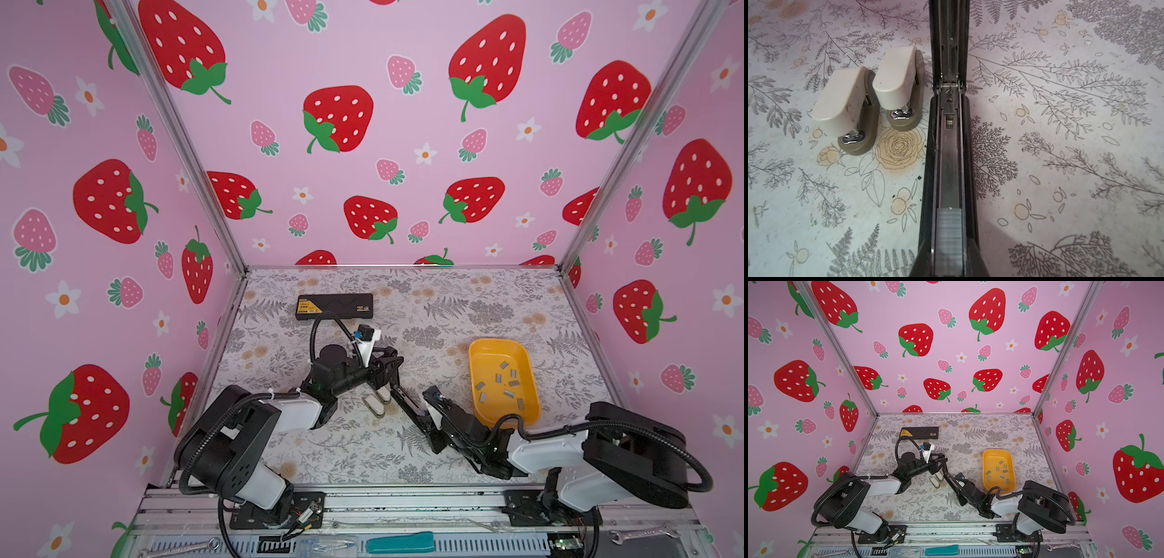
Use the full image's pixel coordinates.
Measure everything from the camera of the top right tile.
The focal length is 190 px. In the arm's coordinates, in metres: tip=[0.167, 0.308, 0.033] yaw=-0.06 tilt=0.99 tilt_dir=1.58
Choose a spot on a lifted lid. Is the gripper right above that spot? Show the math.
Lifted lid: at (946, 15)
Going straight down, the gripper lands at: (947, 250)
Error right in the picture ≈ 0.004 m
Error up in the picture ≈ 0.116 m
Picture right, in the arm's axes = (cos(yaw), sin(yaw)) = (cos(-0.06), sin(-0.06)) = (0.998, -0.060)
Picture up, in the arm's axes = (-sin(yaw), cos(yaw)) = (0.060, 0.998)
Move = error right * picture right + error up * picture up = 0.004 * (0.998, -0.060) + 0.116 * (0.060, 0.998) = (0.011, 0.116) m
Goal = tip + move = (0.167, 0.308) + (0.011, 0.116) = (0.178, 0.424) m
Distance to move = sqrt(0.011^2 + 0.116^2) = 0.117 m
Lined up (within 0.02 m)? 0.117 >= 0.02, so no
